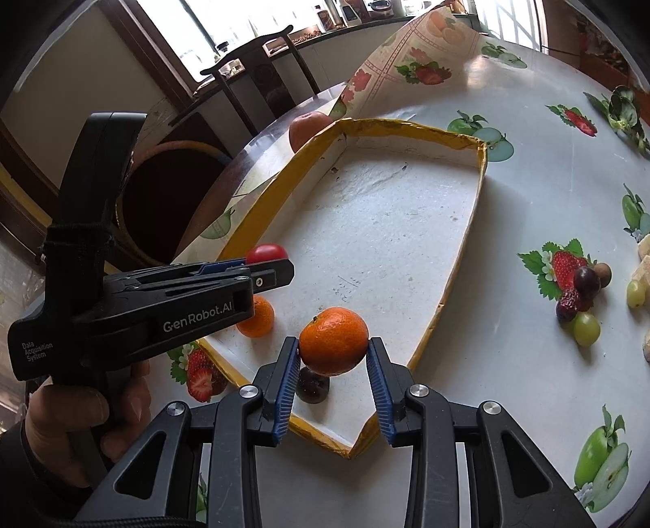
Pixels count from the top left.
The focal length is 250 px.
1. Of the two, the tangerine located at (332, 343) and the red tomato, which one is farther back?
Options: the red tomato | the tangerine
the red tomato
2. What's the length of the vector from the red tomato located at (267, 252) to the tangerine located at (332, 343)?
Options: 4.8 cm | 1.2 cm | 2.4 cm | 9.7 cm
9.7 cm
3. How much jaw opening does the tangerine located at (332, 343) require?
Options: 16.6 cm | 9.8 cm | 3.4 cm | 5.8 cm
3.4 cm
